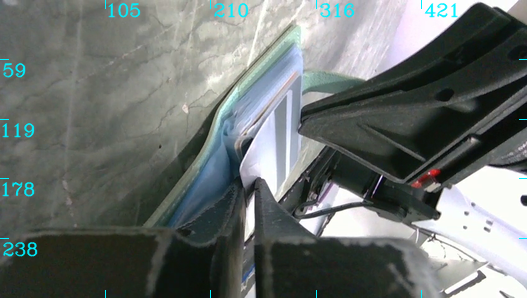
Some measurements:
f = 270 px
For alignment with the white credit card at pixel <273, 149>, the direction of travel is right.
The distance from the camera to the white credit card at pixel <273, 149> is 6.0 inches.
